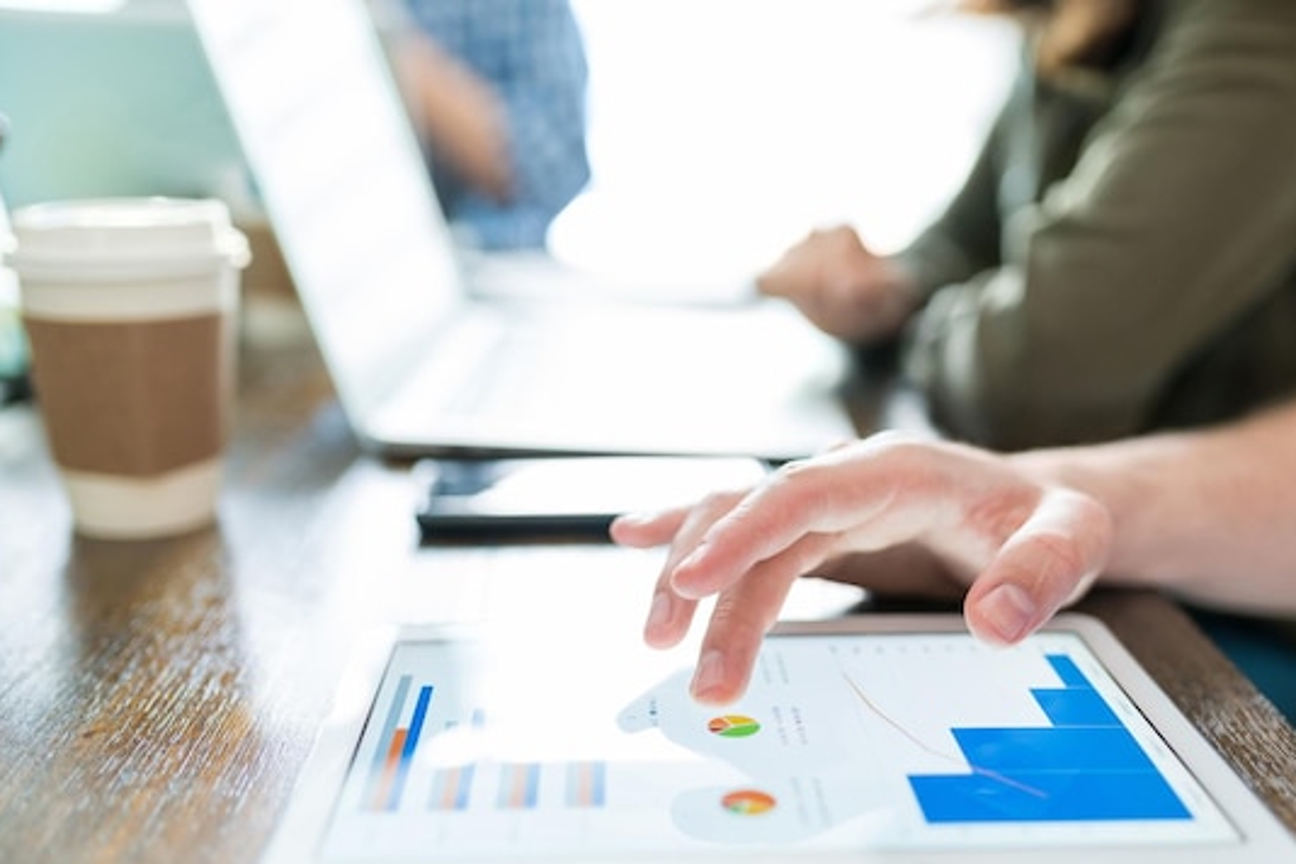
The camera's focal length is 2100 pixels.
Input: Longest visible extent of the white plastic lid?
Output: I'd guess 8.1 cm.
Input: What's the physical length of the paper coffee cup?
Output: around 12.1 cm
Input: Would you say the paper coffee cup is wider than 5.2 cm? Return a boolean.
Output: True
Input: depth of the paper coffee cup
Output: The paper coffee cup sits about 74.1 cm away.
